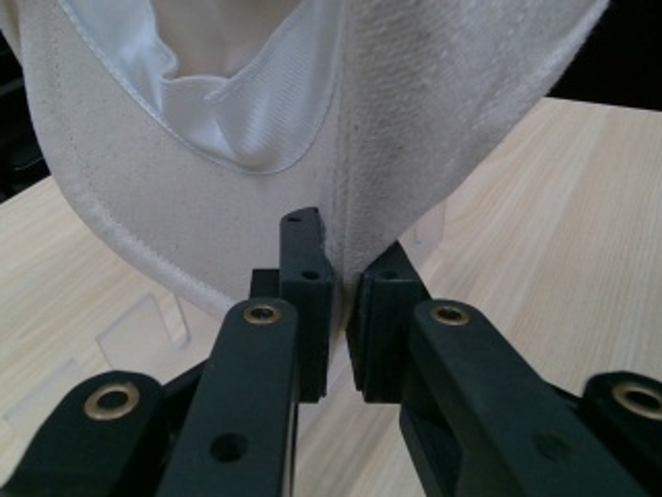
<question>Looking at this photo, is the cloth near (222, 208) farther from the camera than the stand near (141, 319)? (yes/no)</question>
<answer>No</answer>
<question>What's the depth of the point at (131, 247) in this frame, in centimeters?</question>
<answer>13.0</answer>
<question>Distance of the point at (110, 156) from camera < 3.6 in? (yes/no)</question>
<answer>No</answer>
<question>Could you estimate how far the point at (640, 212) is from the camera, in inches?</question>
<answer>12.0</answer>
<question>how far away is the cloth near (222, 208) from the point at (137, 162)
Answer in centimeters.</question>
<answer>3.1</answer>
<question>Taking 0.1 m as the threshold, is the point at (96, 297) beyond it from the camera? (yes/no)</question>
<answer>Yes</answer>
